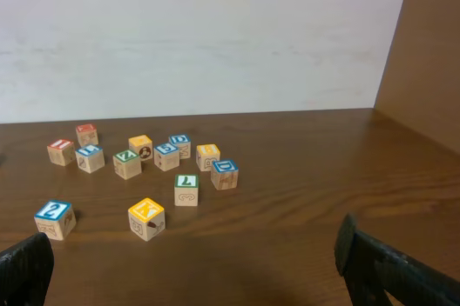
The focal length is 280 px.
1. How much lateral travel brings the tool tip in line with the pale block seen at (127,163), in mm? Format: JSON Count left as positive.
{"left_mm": 94}
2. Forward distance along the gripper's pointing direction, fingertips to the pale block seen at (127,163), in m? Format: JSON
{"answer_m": 0.291}
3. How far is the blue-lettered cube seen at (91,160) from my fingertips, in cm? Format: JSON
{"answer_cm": 36.0}
